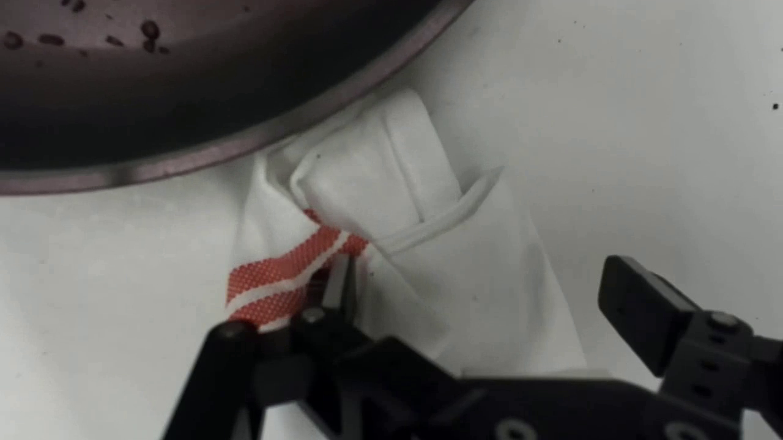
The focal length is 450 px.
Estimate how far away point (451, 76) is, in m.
0.184
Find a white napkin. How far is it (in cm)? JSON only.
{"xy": [355, 182], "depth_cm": 16.9}
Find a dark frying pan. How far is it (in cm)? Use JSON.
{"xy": [153, 86], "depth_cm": 15.4}
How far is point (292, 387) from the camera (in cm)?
11.5
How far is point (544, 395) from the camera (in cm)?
9.2
